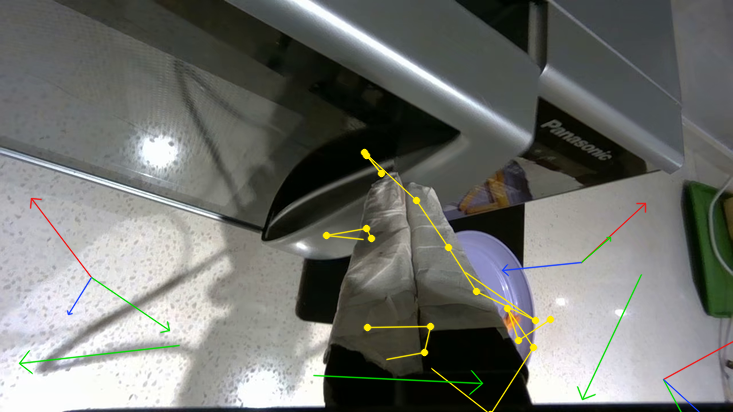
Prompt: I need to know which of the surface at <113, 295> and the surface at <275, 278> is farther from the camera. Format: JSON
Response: {"estimate": "surface at <275, 278>"}

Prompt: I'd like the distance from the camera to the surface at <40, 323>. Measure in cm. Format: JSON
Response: {"estimate_cm": 26.2}

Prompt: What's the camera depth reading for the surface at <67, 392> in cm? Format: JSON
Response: {"estimate_cm": 26.4}

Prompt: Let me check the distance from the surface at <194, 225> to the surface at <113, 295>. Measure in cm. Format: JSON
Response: {"estimate_cm": 7.9}

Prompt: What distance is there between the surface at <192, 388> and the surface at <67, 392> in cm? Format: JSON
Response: {"estimate_cm": 8.1}

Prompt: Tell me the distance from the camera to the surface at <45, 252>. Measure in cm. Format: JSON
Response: {"estimate_cm": 27.0}

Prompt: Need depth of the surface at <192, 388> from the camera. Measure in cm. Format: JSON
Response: {"estimate_cm": 30.1}

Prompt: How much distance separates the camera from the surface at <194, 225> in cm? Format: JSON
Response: {"estimate_cm": 32.1}

